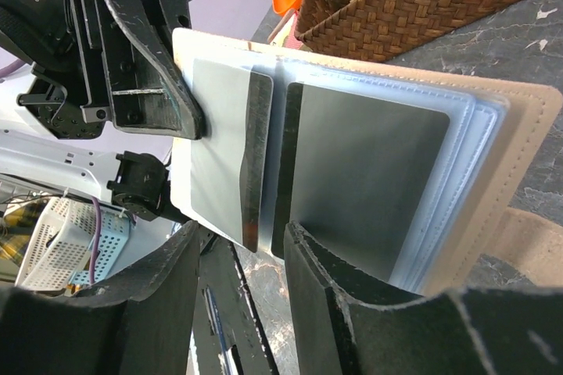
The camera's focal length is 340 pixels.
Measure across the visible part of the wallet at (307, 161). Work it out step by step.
Physical size ~ 15.1 cm
Edges: (174, 141), (513, 194)
Size in pixels = sqrt((513 - 174)**2 + (194 - 141)**2) = 343 px
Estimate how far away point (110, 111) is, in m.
0.216
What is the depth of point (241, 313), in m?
0.391
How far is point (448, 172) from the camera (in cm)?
10.3
